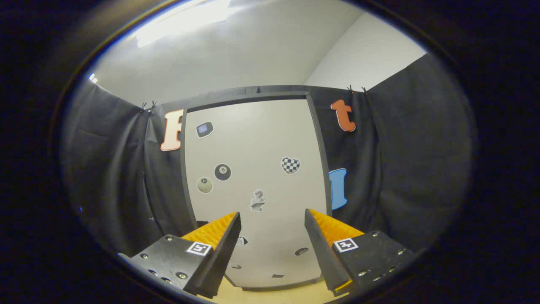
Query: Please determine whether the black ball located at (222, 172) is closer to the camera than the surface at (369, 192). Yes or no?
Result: Yes
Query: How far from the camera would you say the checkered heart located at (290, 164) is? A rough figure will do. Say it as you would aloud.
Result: Twenty-four centimetres
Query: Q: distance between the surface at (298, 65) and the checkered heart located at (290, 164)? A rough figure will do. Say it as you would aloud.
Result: Two hundred thirty-seven centimetres
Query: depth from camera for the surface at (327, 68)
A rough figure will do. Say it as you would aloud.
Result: One hundred fifty-six centimetres
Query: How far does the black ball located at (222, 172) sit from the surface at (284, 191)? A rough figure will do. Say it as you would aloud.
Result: Eleven centimetres
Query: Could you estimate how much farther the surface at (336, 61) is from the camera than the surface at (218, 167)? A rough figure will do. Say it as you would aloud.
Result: One hundred ten centimetres
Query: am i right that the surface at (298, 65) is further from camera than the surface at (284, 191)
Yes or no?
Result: Yes
